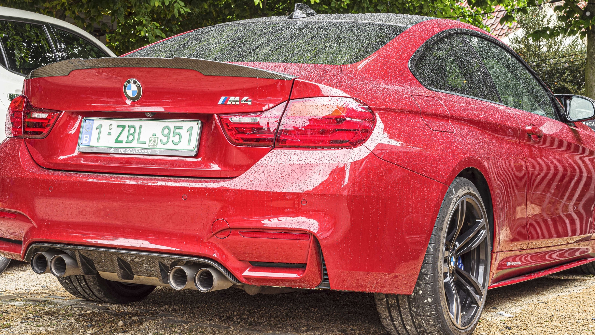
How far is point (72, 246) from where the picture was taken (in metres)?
3.18

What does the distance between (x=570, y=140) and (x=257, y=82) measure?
258cm

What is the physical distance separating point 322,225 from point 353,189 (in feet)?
0.58

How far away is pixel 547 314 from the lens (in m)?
4.41

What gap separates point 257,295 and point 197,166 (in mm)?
1826

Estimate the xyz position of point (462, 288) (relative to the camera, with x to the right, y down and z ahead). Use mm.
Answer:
(760, 560, 3712)

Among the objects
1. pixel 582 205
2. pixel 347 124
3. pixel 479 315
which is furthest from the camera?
pixel 582 205

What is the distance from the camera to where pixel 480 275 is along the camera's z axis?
12.4 ft

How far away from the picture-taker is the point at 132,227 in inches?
121

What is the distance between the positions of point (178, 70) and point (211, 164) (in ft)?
1.31

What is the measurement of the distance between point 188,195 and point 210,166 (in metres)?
0.13

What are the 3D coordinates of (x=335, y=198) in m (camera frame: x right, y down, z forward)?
(0.14, 0.11, 2.91)

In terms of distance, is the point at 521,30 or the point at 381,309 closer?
the point at 381,309

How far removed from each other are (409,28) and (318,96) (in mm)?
956

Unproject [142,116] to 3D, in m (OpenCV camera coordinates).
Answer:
(-0.60, -0.20, 3.13)

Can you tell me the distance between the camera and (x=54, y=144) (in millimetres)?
3281

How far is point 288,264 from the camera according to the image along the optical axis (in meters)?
2.96

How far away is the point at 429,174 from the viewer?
127 inches

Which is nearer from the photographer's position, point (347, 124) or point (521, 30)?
point (347, 124)

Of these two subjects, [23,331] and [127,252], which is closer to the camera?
[127,252]

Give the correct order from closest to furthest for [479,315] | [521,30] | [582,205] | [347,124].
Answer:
[347,124] → [479,315] → [582,205] → [521,30]

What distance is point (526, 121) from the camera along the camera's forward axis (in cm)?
429

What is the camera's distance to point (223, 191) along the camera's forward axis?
2.94 m
